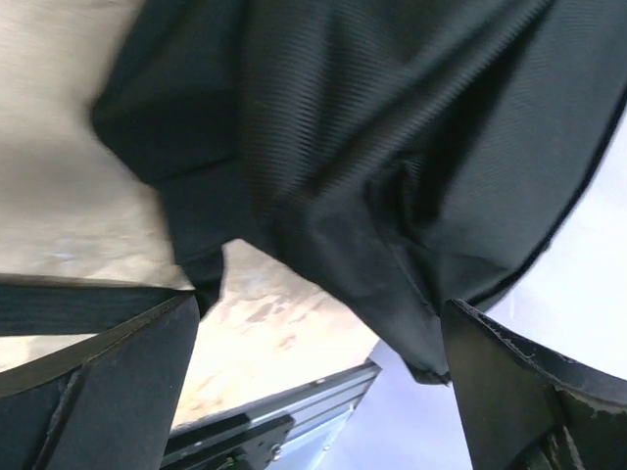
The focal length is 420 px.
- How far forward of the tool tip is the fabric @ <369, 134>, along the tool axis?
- 0.4 in.
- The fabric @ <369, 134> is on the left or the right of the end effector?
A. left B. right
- B
